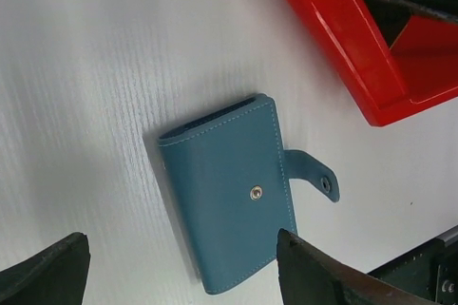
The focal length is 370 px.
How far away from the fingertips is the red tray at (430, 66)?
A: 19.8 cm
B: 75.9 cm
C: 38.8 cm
A
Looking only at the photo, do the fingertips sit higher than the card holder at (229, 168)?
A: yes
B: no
B
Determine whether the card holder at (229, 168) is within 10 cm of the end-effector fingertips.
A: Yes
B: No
A
